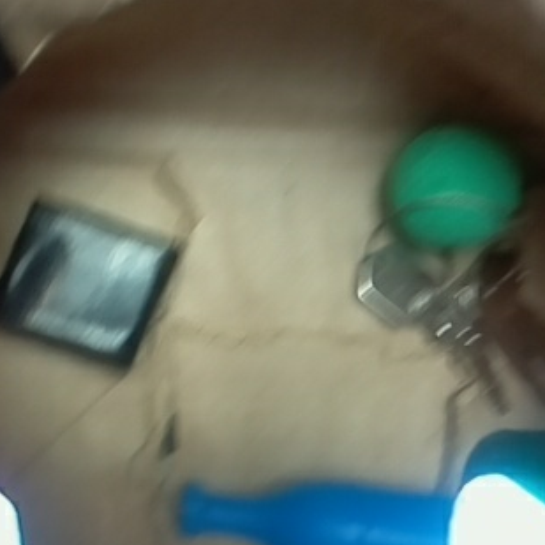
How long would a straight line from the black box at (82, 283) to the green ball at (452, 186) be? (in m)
0.116 m
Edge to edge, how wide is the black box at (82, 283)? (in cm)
4.6 cm
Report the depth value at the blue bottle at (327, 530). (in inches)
7.0 in
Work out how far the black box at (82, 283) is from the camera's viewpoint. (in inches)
6.8 in
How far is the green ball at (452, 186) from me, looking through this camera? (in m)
0.176 m
